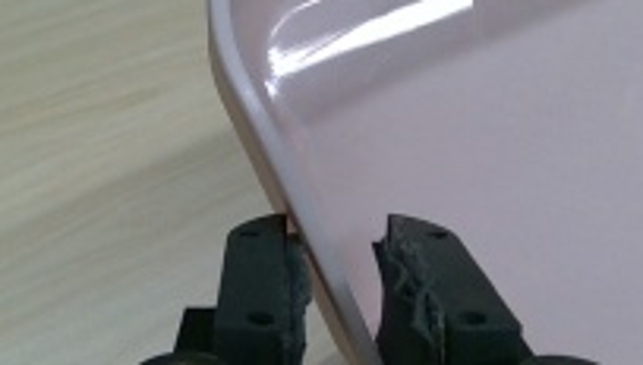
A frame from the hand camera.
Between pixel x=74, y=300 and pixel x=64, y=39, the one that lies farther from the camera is pixel x=64, y=39.
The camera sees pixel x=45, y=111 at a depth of 319mm.
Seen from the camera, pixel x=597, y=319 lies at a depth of 175mm.
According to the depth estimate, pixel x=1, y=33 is 342mm from the camera.
